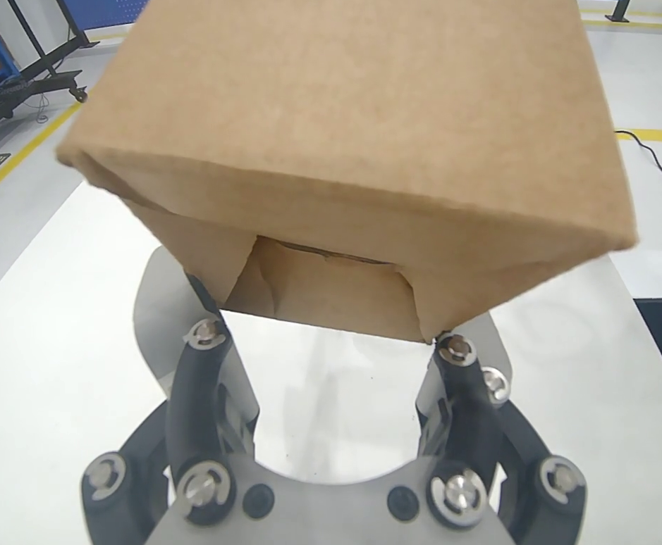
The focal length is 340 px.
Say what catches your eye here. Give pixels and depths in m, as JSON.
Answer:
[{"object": "carton", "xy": [354, 96], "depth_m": 0.052}]

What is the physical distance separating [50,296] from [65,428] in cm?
13.9

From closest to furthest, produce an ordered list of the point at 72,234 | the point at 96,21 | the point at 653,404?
the point at 653,404, the point at 72,234, the point at 96,21

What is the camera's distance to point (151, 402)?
0.800 ft

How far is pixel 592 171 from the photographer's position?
47 millimetres

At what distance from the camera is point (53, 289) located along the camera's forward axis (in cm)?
31.5

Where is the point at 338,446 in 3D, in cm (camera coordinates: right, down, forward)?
(0.5, 11.4, 22.1)

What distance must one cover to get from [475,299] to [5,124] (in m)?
2.968

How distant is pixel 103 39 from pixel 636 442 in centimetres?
403.1

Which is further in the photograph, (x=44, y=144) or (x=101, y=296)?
(x=44, y=144)

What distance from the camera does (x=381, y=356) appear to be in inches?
10.22

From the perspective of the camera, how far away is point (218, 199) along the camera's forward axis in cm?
5.4

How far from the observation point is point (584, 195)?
46 mm

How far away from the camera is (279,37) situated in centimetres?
5.7

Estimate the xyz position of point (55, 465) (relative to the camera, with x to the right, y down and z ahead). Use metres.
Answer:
(-0.186, 0.130, 0.217)

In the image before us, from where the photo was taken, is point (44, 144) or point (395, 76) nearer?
point (395, 76)

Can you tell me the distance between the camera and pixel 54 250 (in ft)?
1.140

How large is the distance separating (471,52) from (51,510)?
310 mm
